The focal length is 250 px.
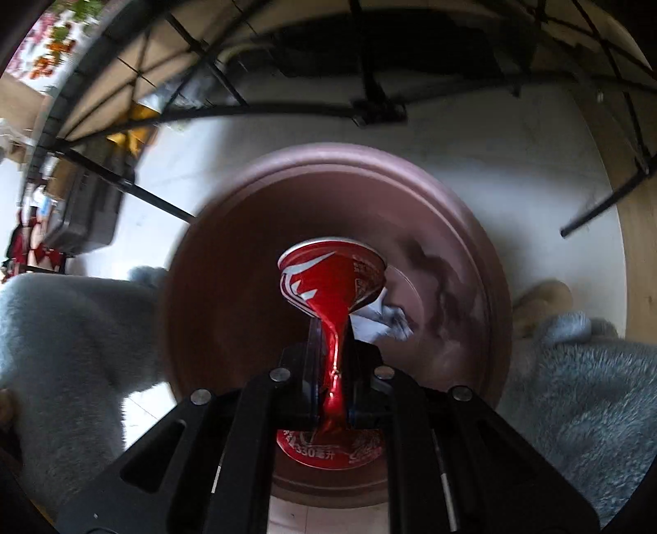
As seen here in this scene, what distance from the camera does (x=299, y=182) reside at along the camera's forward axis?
18.0 cm

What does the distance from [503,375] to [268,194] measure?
0.663 ft

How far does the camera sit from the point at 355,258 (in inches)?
4.50

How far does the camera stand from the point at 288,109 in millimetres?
183

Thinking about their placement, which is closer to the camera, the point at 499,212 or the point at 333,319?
the point at 333,319

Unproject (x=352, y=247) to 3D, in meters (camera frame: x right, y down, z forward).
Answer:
(0.010, -0.007, 0.114)

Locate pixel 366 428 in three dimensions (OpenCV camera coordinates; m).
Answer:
(0.012, 0.052, 0.066)

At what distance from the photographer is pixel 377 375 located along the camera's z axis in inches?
2.97

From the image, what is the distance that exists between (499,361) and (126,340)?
1.137 feet

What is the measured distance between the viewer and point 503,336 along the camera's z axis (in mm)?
110

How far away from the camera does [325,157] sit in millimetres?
160

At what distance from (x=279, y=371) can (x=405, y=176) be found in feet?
0.41

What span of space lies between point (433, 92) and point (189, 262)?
252 millimetres

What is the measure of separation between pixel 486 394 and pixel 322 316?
108 millimetres

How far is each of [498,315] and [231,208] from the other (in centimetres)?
19.9

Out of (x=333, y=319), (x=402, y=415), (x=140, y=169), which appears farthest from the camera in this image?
(x=140, y=169)

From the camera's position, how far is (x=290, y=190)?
188mm

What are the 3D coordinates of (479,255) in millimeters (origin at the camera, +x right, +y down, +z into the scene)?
(83, -4, 123)

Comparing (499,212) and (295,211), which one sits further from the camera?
(499,212)

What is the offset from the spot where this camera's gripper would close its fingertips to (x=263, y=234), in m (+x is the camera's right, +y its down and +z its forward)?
(-0.061, -0.063, 0.094)

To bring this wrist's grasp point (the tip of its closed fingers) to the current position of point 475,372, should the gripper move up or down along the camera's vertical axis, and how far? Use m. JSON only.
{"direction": "down", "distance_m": 0.032}

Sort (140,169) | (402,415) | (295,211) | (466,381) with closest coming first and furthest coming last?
(402,415)
(466,381)
(295,211)
(140,169)

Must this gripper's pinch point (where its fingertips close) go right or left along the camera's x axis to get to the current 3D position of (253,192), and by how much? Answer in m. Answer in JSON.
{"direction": "left", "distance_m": 0.058}

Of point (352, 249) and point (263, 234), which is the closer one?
point (352, 249)

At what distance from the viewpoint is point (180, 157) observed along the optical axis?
1.623ft

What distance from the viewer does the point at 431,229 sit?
15.4cm

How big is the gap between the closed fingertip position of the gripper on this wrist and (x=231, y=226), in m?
0.13
